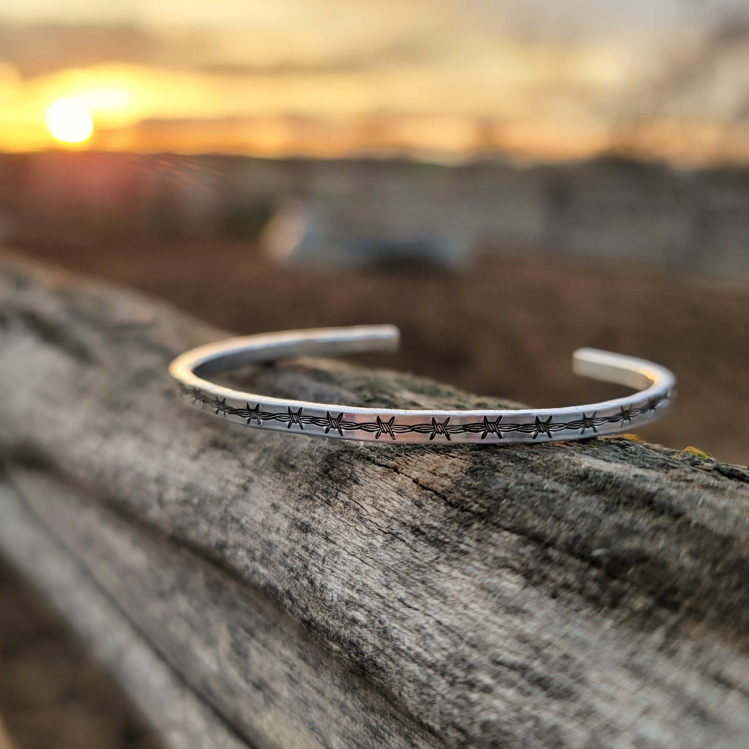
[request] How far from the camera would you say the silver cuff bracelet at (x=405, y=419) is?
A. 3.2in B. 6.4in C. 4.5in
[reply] C
